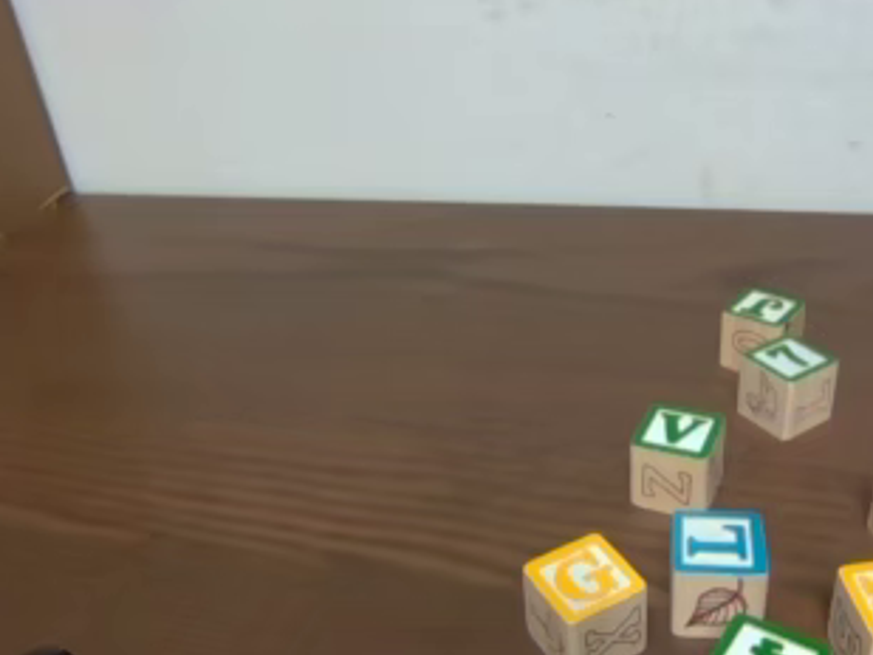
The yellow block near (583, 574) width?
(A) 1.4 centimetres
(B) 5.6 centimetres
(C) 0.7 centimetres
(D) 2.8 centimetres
(D)
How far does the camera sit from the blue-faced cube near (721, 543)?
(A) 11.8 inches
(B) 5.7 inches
(A)
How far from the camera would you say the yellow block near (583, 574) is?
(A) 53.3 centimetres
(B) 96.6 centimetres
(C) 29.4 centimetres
(C)
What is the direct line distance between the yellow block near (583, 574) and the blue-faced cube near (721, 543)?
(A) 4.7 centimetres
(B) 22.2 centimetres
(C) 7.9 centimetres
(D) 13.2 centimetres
(A)
